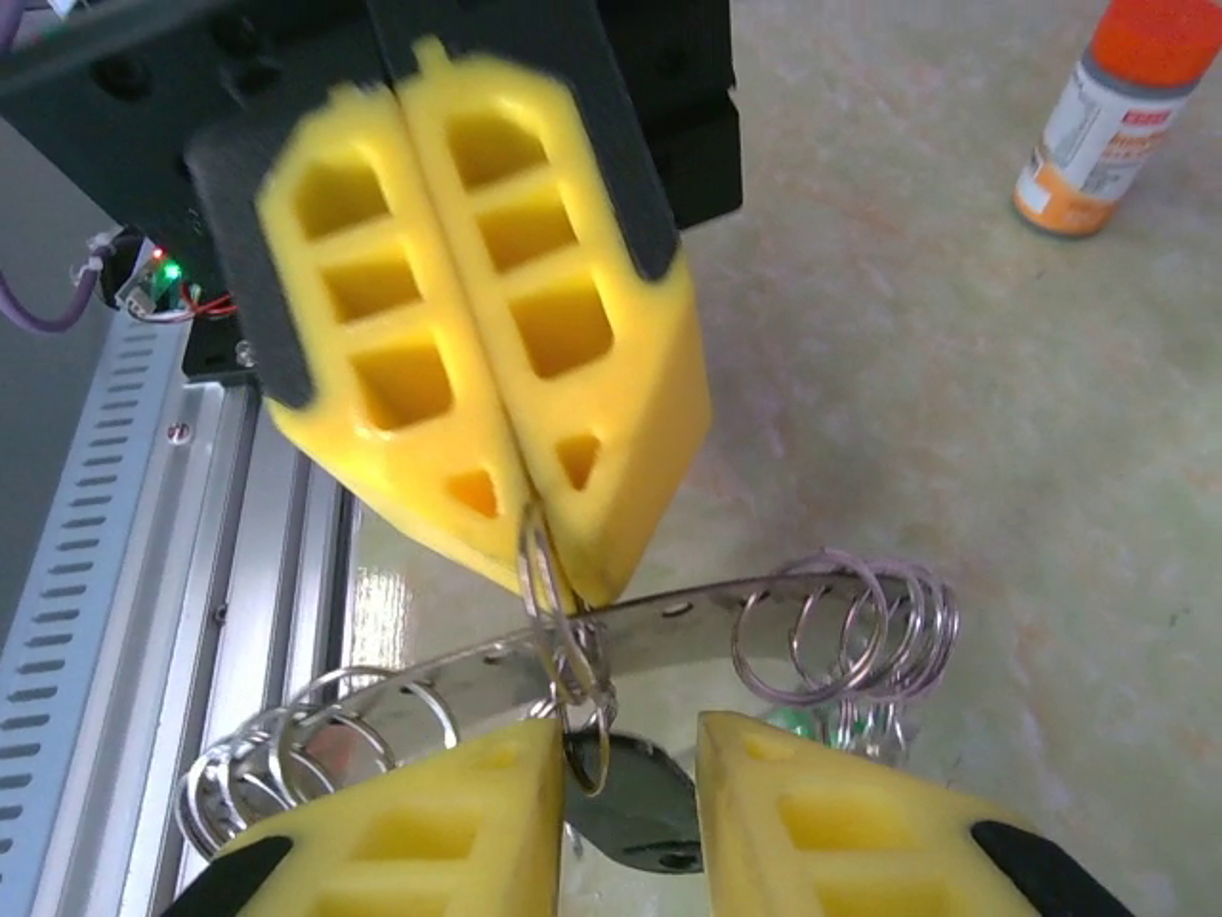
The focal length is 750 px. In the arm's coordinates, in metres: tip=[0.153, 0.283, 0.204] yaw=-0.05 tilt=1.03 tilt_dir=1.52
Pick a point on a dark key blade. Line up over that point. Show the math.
Dark key blade: pixel (646, 818)
Going straight down, the gripper lands at: (631, 789)
Error right in the image ≈ 0.002 m
Error up in the image ≈ -0.003 m
Image right, in the arm's axes = (cos(yaw), sin(yaw)) = (cos(-0.05), sin(-0.05)) = (0.999, -0.050)
Image up, in the arm's axes = (-sin(yaw), cos(yaw)) = (0.050, 0.999)
Move = error right × image right + error up × image up = 0.002 × (0.999, -0.050) + (-0.003) × (0.050, 0.999) = (0.002, -0.003) m
Goal = tip + move = (0.153, 0.283) + (0.002, -0.003) = (0.155, 0.280) m
Distance to move = √(0.002² + (-0.003)²) = 0.004 m
Already lined up (within 0.02 m)? 0.004 < 0.02, so yes
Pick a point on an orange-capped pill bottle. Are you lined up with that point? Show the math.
Orange-capped pill bottle: pixel (1117, 115)
Going straight down, the gripper lands at: (631, 789)
Error right in the image ≈ 0.238 m
Error up in the image ≈ 0.306 m
Image right, in the arm's axes = (cos(yaw), sin(yaw)) = (cos(-0.05), sin(-0.05)) = (0.999, -0.050)
Image up, in the arm's axes = (-sin(yaw), cos(yaw)) = (0.050, 0.999)
Move = error right × image right + error up × image up = 0.238 × (0.999, -0.050) + 0.306 × (0.050, 0.999) = (0.253, 0.294) m
Goal = tip + move = (0.153, 0.283) + (0.253, 0.294) = (0.406, 0.577) m
Distance to move = √(0.253² + 0.294²) = 0.388 m
Lined up (within 0.02 m)? 0.388 ≥ 0.02, so no
